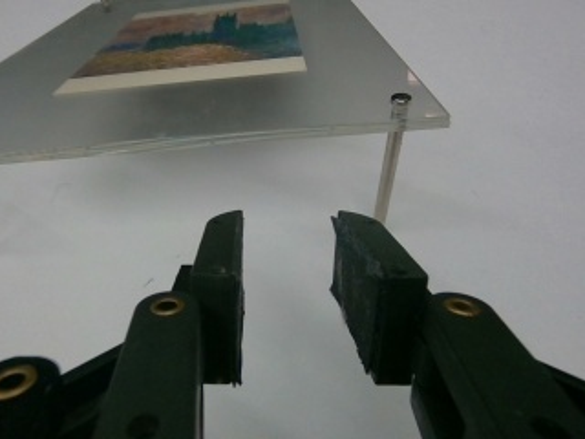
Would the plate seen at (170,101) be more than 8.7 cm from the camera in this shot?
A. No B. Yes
B.

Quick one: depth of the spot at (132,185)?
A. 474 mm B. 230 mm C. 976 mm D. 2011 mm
B.

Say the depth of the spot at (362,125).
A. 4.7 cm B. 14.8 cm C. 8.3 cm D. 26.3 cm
B.

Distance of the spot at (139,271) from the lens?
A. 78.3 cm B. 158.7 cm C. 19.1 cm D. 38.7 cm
C.

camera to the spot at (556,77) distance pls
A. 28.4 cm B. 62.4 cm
A.

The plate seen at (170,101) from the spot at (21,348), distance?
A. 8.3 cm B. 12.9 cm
B.

